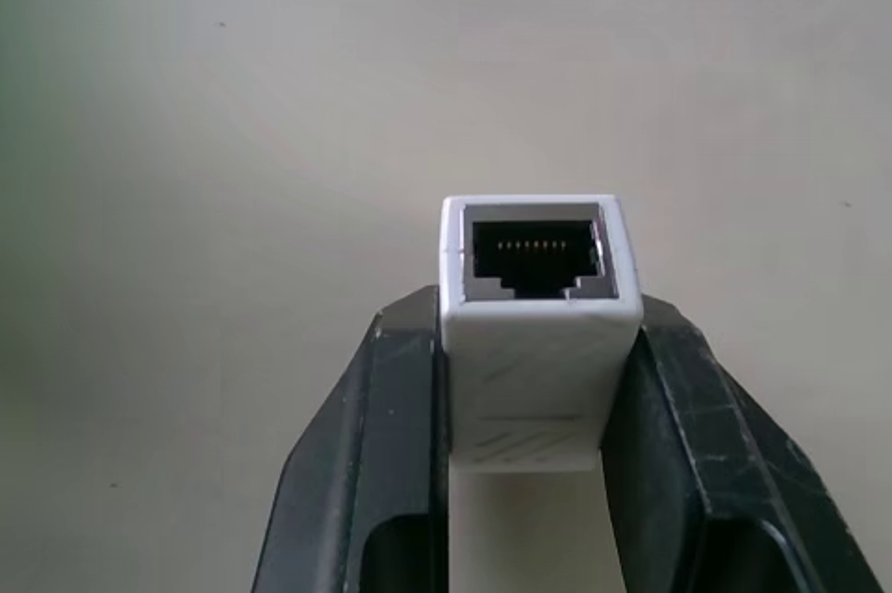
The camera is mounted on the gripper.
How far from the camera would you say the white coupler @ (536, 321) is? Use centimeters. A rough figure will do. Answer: 8 centimeters, roughly.
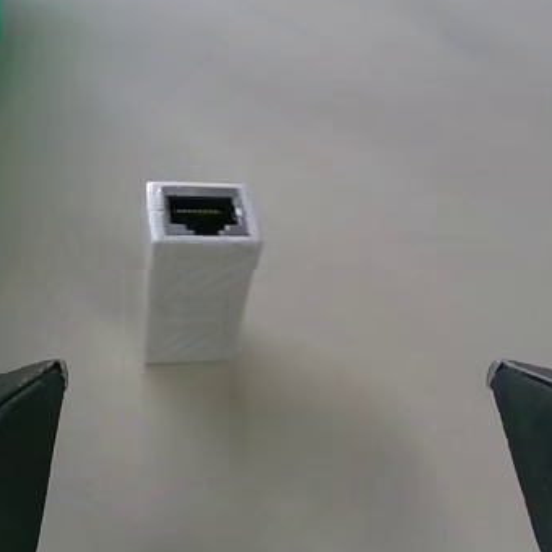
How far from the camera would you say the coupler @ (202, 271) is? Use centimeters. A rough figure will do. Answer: 12 centimeters, roughly.
